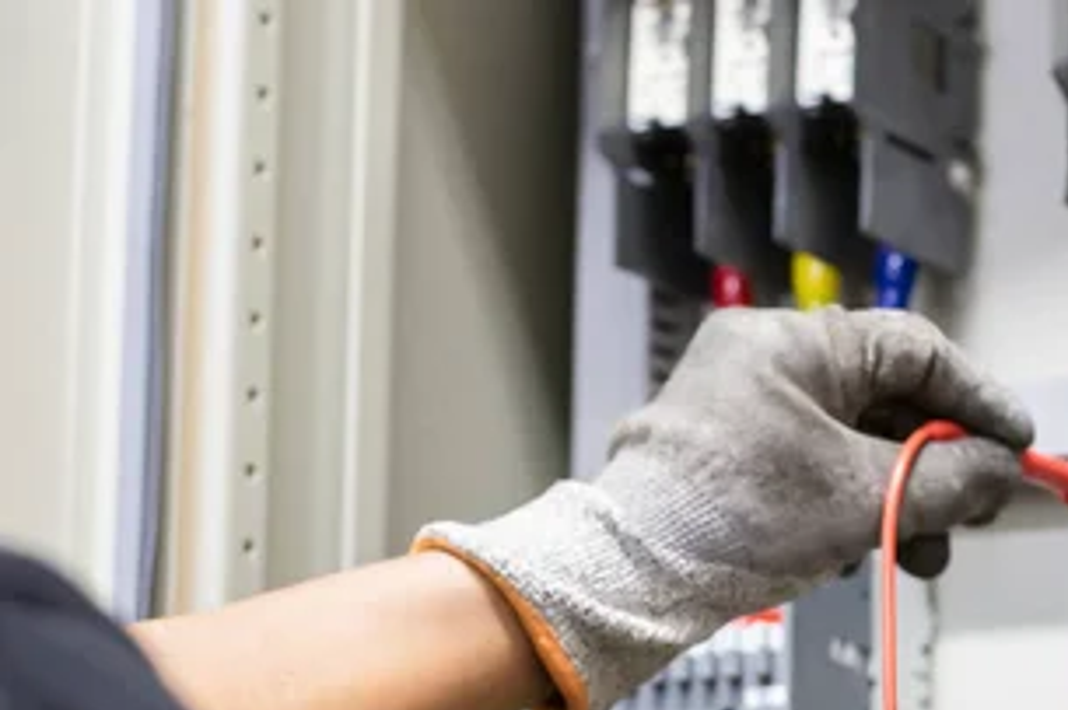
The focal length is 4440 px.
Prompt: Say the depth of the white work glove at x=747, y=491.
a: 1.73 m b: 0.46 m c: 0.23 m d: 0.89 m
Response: a

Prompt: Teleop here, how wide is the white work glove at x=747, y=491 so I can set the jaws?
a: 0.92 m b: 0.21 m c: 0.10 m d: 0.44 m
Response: c

